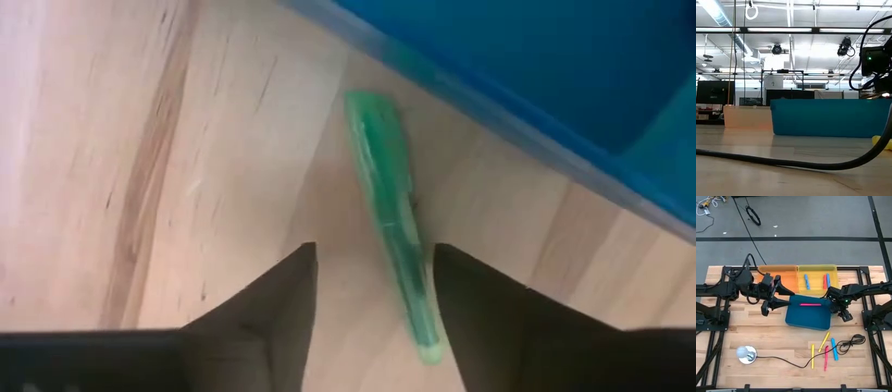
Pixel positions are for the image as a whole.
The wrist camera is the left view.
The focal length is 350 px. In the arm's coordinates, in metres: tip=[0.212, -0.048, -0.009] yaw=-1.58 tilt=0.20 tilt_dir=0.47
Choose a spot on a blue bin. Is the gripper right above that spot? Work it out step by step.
Blue bin: at (566, 76)
Spot straight below the gripper: (378, 251)
Error right in the image ≈ 0.054 m
Error up in the image ≈ 0.054 m
Image right, in the arm's axes = (cos(yaw), sin(yaw)) = (cos(-1.58), sin(-1.58)) = (-0.009, -1.000)
Image up, in the arm's axes = (-sin(yaw), cos(yaw)) = (1.000, -0.009)
Move = error right · image right + error up · image up = 0.054 · (-0.009, -1.000) + 0.054 · (1.000, -0.009) = (0.054, -0.054) m
New position = tip + move = (0.212, -0.048) + (0.054, -0.054) = (0.266, -0.102) m
Distance to move = √(0.054² + (-0.054)²) = 0.076 m
Lined up (within 0.02 m)? 0.076 ≥ 0.02, so no
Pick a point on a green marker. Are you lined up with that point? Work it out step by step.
Green marker: at (394, 219)
Spot straight below the gripper: (378, 251)
Error right in the image ≈ 0.005 m
Error up in the image ≈ 0.012 m
Image right, in the arm's axes = (cos(yaw), sin(yaw)) = (cos(-1.58), sin(-1.58)) = (-0.009, -1.000)
Image up, in the arm's axes = (-sin(yaw), cos(yaw)) = (1.000, -0.009)
Move = error right · image right + error up · image up = 0.005 · (-0.009, -1.000) + 0.012 · (1.000, -0.009) = (0.012, -0.005) m
New position = tip + move = (0.212, -0.048) + (0.012, -0.005) = (0.224, -0.053) m
Distance to move = √(0.012² + (-0.005)²) = 0.013 m
Lined up (within 0.02 m)? 0.013 < 0.02, so yes
